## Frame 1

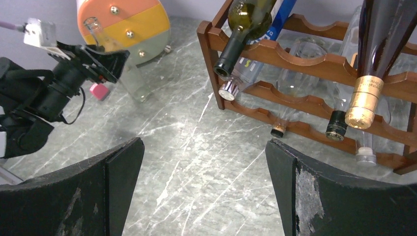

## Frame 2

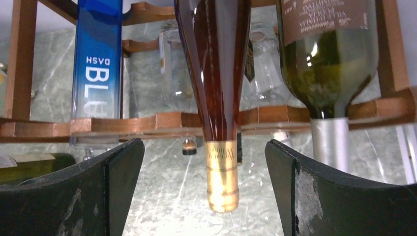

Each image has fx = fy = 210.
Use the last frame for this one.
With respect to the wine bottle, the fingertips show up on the left side of the frame.
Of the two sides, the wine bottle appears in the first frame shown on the right.
